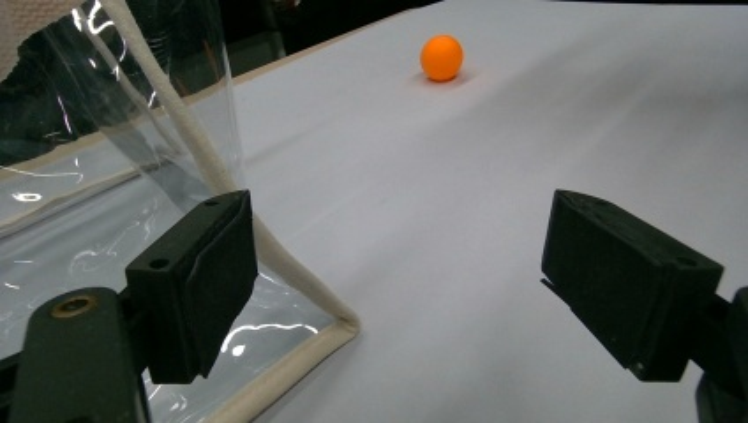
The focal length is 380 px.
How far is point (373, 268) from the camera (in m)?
0.197
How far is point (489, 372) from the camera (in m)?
0.148
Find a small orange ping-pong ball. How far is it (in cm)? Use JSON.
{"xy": [440, 51], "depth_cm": 34.7}
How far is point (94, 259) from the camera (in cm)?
23.3
